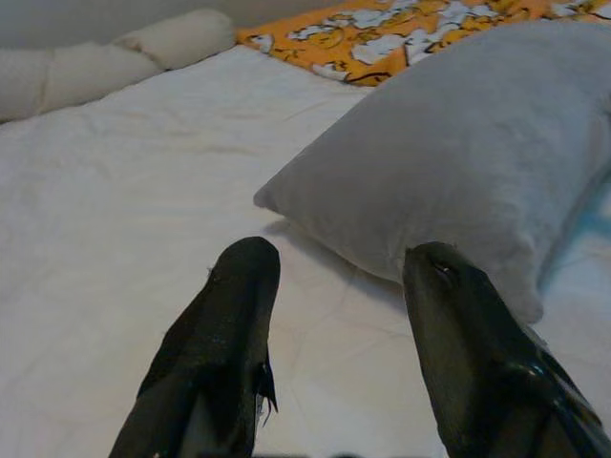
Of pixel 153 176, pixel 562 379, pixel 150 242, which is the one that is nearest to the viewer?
pixel 562 379

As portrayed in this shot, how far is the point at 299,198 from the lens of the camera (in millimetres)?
349

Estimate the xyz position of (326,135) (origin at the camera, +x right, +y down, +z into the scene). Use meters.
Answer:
(0.016, -0.084, 0.352)

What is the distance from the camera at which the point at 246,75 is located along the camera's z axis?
0.874 metres

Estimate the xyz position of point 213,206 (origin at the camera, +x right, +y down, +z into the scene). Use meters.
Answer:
(-0.120, -0.029, 0.495)

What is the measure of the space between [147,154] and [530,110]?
0.568m

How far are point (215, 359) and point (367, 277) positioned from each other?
309 mm

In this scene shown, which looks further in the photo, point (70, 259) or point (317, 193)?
point (70, 259)

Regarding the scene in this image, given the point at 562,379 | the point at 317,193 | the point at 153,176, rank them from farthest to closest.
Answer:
the point at 153,176 > the point at 317,193 > the point at 562,379

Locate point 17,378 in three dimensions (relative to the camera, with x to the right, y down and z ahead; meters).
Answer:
(-0.248, 0.126, 0.336)

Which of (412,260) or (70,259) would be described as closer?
(412,260)

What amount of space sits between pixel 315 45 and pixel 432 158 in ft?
2.490

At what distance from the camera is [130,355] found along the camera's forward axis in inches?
13.21

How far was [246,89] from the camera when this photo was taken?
812 mm

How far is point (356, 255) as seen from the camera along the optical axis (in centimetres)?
31.4

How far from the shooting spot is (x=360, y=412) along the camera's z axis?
270 mm

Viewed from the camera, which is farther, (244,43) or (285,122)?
(244,43)

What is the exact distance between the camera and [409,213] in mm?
267

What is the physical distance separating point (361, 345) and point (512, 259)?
0.441 feet

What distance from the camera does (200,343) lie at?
2.51 inches

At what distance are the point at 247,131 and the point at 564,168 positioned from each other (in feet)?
1.613

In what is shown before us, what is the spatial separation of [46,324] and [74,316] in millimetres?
28

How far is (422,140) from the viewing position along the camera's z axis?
280mm
